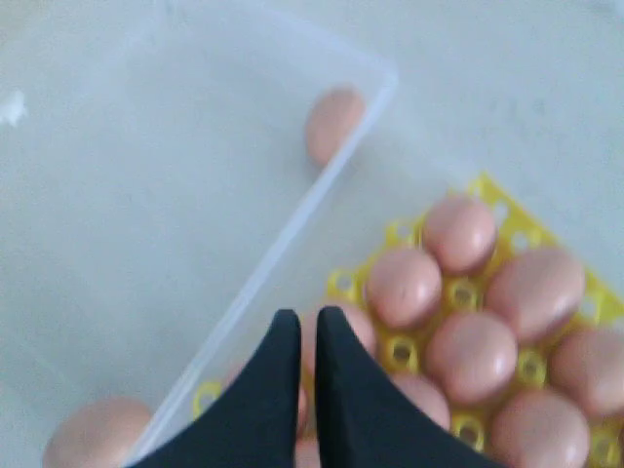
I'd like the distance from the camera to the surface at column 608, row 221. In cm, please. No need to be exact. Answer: 33
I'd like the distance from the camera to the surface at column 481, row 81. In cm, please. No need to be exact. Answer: 38
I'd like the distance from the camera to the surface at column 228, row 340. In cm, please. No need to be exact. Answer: 30
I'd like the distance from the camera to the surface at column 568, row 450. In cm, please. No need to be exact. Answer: 22
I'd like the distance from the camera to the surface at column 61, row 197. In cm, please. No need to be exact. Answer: 34
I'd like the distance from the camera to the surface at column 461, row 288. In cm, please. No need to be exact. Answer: 26
